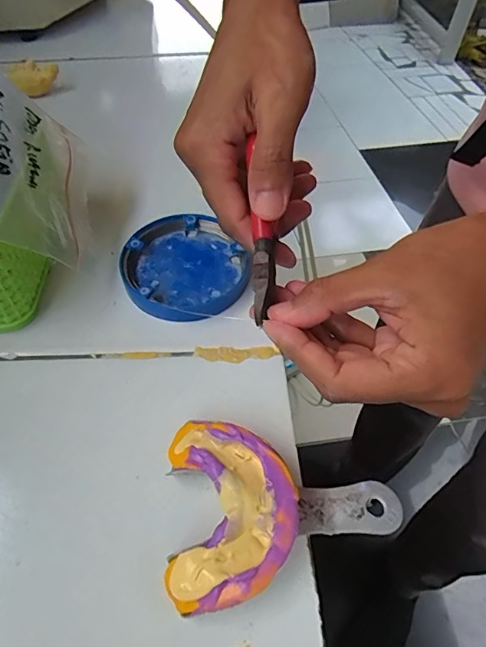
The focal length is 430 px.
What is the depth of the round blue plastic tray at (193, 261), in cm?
26.9
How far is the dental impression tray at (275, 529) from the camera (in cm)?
17.8
